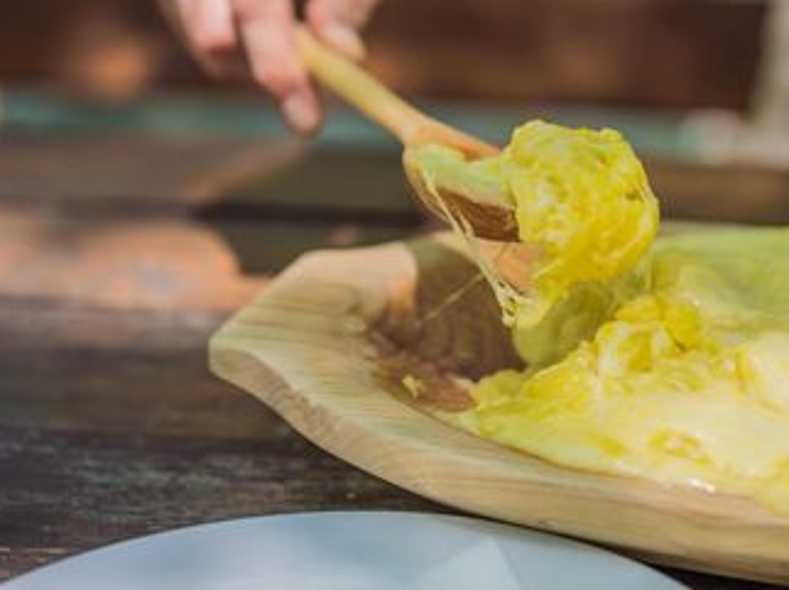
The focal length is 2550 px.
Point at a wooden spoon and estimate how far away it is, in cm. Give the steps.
Location: (412, 138)
Endpoints: (300, 28), (518, 238)
Span in pixels = sqrt((518 - 300)**2 + (238 - 28)**2) = 303 px
True span ~ 13.0 cm
Depth = focal length * true span / span in pixels = 2550 * 13.0 / 303 = 109.4 cm
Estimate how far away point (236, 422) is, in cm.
99.6
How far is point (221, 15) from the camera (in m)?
1.169
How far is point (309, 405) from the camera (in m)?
0.900
